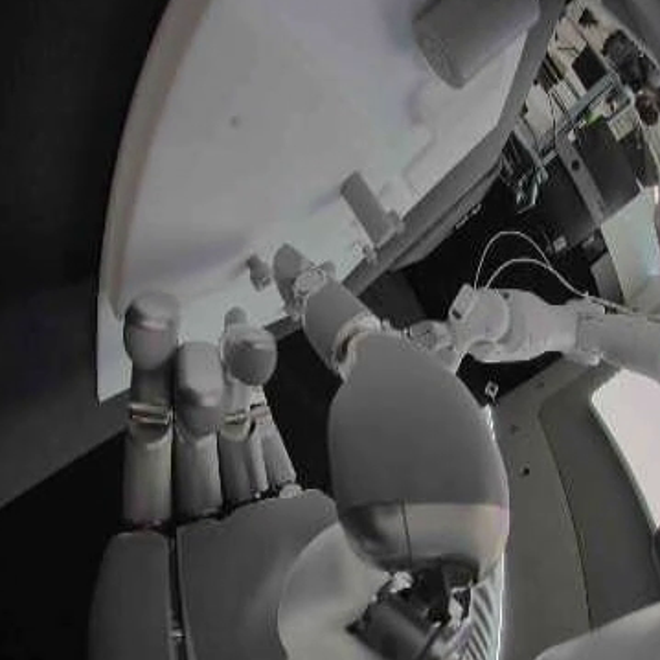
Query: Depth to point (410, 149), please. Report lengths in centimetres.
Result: Estimated at 19.3 centimetres.
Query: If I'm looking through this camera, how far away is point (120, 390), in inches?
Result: The camera is 6.0 inches from point (120, 390).
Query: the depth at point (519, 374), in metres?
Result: About 2.870 metres.
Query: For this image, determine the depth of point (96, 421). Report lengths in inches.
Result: It's 6.7 inches away.
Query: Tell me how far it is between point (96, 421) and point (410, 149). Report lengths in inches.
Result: ~14.4 inches
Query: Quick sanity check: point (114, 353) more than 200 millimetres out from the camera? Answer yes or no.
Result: No
